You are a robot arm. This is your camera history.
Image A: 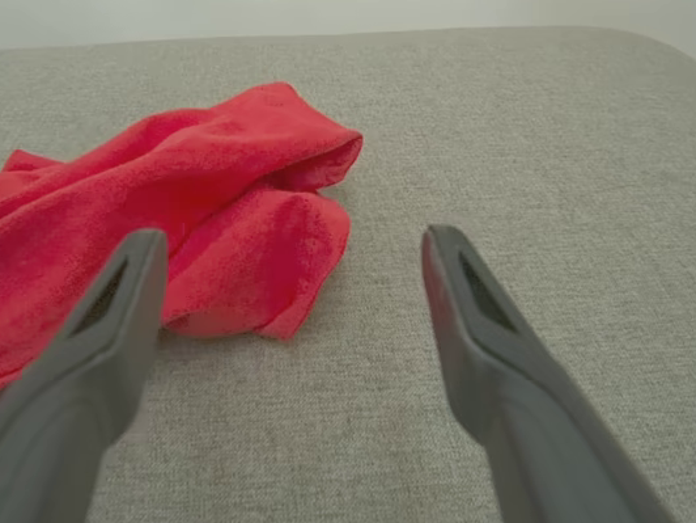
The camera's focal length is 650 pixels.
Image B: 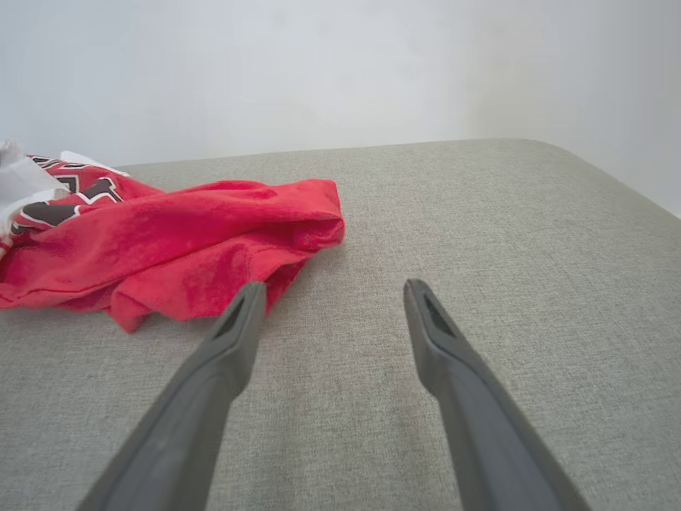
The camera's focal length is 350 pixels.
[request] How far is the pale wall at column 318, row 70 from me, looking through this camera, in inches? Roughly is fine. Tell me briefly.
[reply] 22 in, roughly.
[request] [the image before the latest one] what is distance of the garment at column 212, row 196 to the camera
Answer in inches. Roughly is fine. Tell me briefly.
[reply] The garment at column 212, row 196 sits about 8 in away.
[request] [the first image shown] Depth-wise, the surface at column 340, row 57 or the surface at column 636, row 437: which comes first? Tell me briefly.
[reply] The surface at column 636, row 437, it seems.
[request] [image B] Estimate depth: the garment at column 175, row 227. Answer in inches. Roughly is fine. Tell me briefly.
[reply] 7 in, roughly.
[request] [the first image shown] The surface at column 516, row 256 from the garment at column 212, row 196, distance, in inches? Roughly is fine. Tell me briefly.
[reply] It's about 5 in.
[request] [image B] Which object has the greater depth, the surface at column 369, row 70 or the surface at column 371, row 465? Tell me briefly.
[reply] The surface at column 369, row 70 is more distant.
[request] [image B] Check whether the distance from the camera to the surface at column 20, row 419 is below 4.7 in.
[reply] No
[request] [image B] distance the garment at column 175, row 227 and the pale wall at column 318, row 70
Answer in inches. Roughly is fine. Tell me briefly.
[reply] The distance is about 19 in.
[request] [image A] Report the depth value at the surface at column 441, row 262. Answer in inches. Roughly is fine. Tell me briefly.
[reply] The surface at column 441, row 262 sits about 4 in away.
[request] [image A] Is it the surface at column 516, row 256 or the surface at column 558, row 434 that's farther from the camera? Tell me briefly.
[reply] It would be the surface at column 516, row 256.
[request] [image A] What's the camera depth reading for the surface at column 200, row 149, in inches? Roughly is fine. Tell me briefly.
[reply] I'd say 8 in.
